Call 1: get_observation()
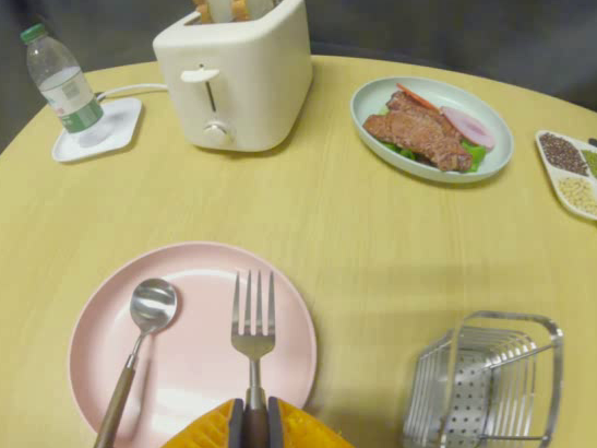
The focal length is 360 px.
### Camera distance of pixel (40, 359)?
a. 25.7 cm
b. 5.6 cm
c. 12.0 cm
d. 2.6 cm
a. 25.7 cm

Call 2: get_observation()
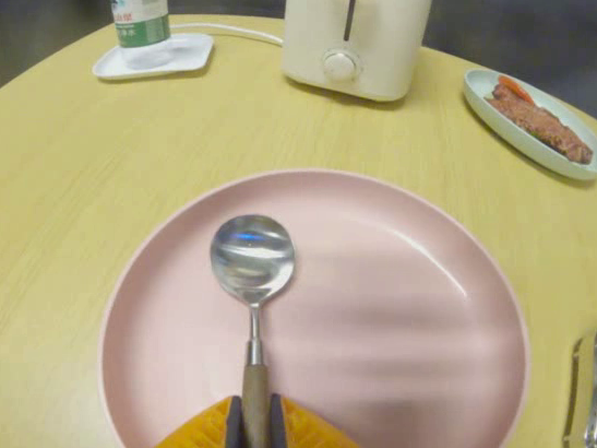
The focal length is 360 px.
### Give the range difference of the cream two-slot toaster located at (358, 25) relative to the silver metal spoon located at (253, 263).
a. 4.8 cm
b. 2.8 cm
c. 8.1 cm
c. 8.1 cm

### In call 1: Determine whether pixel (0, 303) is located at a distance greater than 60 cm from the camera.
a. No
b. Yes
a. No

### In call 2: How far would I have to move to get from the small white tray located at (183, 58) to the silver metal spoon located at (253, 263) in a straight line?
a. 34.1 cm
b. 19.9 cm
a. 34.1 cm

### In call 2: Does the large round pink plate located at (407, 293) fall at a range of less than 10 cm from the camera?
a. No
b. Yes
a. No

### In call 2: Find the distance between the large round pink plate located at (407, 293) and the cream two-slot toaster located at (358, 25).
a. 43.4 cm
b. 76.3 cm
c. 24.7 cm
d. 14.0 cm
c. 24.7 cm

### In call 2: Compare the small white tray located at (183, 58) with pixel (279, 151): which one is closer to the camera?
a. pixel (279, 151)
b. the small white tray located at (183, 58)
a. pixel (279, 151)

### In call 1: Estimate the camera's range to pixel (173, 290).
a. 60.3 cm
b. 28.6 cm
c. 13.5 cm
b. 28.6 cm

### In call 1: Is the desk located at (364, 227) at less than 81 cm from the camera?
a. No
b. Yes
b. Yes

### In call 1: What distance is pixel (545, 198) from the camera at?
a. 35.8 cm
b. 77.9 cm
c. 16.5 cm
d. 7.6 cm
a. 35.8 cm

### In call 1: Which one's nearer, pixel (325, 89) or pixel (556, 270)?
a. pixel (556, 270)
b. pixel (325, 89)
a. pixel (556, 270)

